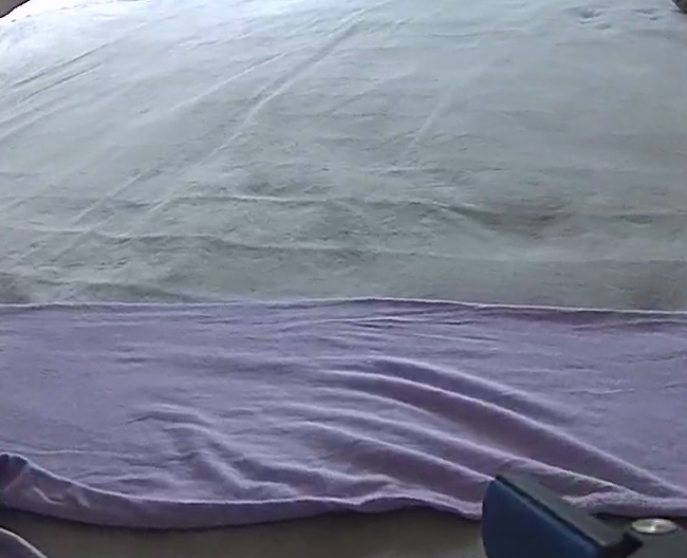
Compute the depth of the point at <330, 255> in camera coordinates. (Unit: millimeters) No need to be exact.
448
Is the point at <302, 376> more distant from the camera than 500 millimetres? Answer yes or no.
No
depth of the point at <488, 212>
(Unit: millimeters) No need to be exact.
463
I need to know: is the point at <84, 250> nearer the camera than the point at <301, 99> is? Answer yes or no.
Yes
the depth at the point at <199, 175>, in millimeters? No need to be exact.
585
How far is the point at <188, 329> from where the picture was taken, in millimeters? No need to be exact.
394
